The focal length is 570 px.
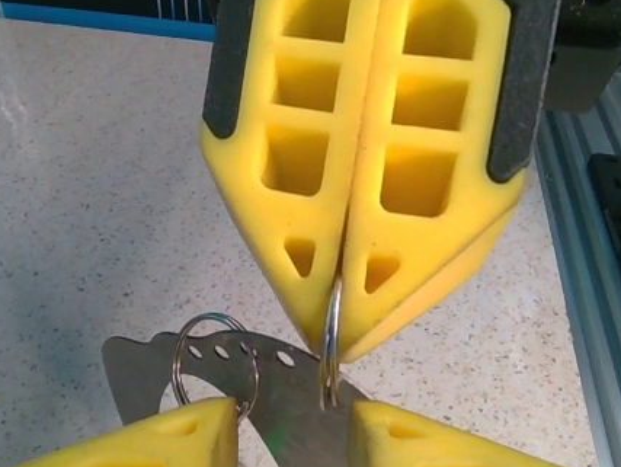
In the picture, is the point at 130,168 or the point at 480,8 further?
the point at 130,168

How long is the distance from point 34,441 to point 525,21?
0.310m

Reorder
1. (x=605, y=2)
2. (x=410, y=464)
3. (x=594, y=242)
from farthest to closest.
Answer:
(x=594, y=242) → (x=605, y=2) → (x=410, y=464)

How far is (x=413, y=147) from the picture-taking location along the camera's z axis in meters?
0.085

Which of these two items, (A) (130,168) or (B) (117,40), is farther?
(B) (117,40)

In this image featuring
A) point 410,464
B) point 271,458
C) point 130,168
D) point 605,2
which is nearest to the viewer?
point 410,464

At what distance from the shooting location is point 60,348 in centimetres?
33.7

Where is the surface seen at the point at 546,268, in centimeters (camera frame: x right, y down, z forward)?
(16.7, 2.5, 41.0)

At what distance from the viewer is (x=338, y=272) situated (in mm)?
87

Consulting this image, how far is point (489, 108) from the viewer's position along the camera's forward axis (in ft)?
0.273

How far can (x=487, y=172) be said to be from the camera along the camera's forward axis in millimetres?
83

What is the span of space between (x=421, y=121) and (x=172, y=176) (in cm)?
39.8

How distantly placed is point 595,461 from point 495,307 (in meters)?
0.107

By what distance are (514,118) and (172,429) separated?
0.066 metres

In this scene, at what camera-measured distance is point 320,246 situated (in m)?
0.086

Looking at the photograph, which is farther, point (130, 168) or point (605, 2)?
point (130, 168)

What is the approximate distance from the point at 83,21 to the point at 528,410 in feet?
2.222

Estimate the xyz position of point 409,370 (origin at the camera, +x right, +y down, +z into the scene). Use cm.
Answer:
(5.8, 8.1, 34.1)

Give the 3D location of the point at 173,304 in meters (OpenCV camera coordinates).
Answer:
(-0.089, 0.046, 0.367)

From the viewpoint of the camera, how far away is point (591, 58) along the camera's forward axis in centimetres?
12.6

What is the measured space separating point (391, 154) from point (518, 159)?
0.059ft

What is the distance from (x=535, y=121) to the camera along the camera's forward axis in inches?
3.23

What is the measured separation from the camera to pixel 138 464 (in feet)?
0.232
